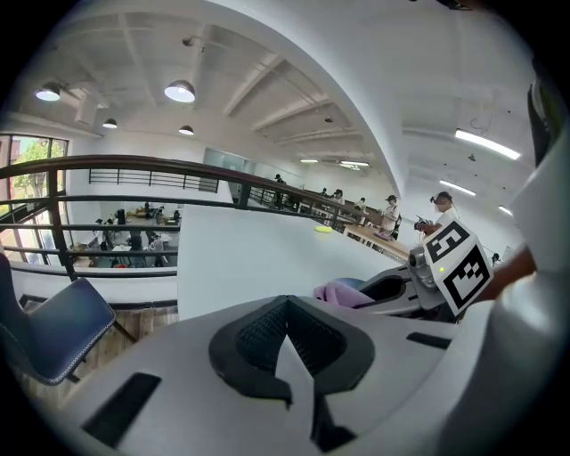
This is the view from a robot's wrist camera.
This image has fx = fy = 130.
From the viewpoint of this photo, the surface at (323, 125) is 3881 mm away.
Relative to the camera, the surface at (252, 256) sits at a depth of 368 mm.
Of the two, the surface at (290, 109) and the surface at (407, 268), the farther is the surface at (290, 109).
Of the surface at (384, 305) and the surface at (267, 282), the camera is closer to the surface at (384, 305).
